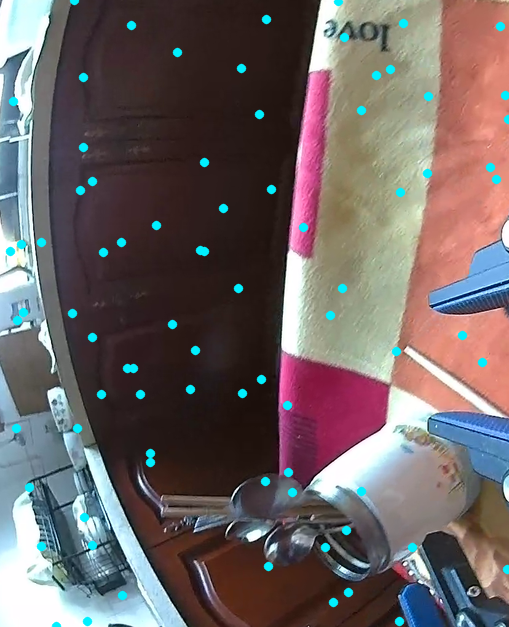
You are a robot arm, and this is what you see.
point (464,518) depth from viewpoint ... 267 millimetres
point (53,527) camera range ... 1094 millimetres
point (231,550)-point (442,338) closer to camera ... point (442,338)
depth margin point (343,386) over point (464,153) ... 126 millimetres
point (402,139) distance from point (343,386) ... 226 millimetres
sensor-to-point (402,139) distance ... 248 millimetres
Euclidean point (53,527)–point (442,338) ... 1437 millimetres
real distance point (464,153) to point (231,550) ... 887 millimetres
